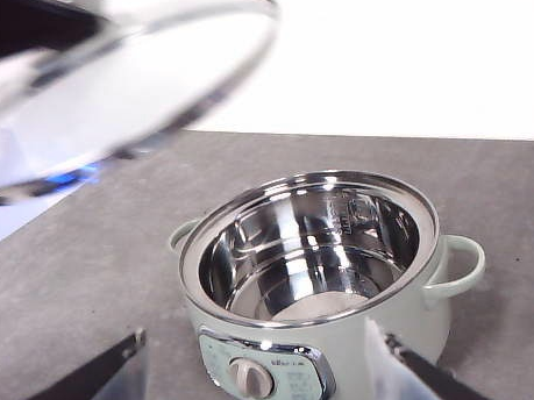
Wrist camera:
Which gripper side, right or left, should face the lid at [102, 87] for a sideways push, as the camera sees it?
Answer: left
If a marble started at the lid at [102, 87] and rolled straight toward the left edge of the photo, would it cross the photo's centre line?
Answer: no
